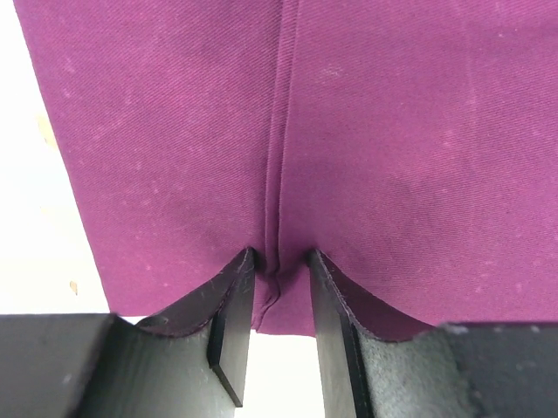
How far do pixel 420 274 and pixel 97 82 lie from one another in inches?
5.55

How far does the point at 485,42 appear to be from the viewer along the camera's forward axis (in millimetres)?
96

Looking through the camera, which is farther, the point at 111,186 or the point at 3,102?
the point at 3,102

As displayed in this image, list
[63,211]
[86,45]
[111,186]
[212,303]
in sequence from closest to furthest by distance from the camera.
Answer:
[212,303] → [86,45] → [111,186] → [63,211]

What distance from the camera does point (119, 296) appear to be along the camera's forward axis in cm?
17.2

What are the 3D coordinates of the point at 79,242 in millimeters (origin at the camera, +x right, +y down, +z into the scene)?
(-113, 19, 195)

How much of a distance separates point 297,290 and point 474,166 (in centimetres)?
8.6

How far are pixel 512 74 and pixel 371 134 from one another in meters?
0.044

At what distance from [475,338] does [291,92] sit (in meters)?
0.089

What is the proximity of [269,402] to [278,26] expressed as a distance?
236 mm

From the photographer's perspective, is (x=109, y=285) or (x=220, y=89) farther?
(x=109, y=285)

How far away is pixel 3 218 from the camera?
0.194m

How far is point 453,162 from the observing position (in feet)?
0.384

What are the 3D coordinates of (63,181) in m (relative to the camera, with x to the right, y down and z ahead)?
(-0.111, -0.014, 0.177)

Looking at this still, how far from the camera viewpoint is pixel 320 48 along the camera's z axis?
98 mm

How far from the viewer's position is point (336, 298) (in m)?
0.087

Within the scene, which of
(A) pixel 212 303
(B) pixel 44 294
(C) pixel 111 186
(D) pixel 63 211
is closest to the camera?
(A) pixel 212 303

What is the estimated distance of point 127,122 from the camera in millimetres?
120

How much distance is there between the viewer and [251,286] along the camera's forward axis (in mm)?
129

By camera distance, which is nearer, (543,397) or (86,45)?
(543,397)

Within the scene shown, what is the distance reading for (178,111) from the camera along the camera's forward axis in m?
0.115

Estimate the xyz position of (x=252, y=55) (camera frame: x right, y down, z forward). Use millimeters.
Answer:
(-8, -45, 102)

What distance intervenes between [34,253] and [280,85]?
0.615 ft
